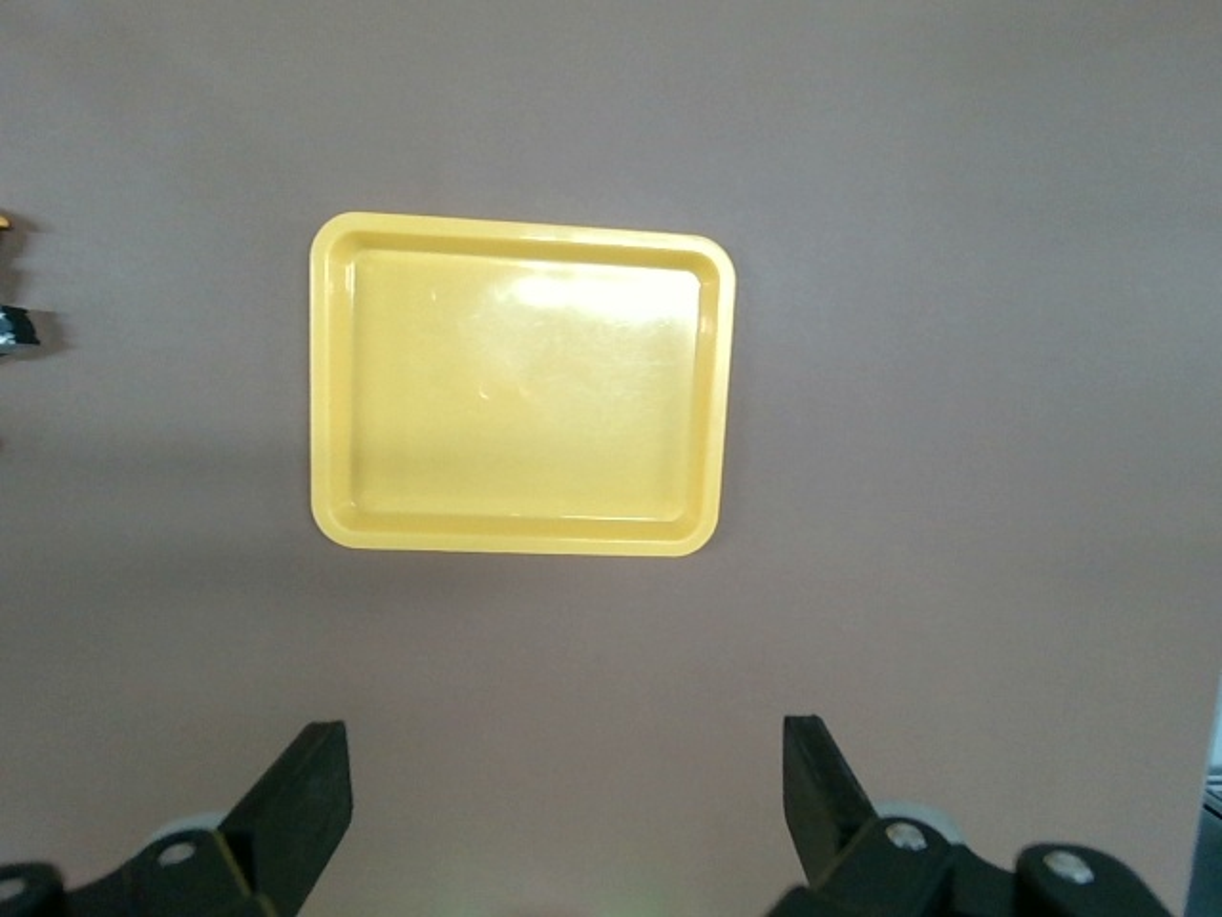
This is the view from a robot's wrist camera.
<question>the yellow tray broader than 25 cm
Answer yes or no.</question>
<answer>Yes</answer>
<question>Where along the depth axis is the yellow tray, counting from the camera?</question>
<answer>Approx. 58.8 cm</answer>
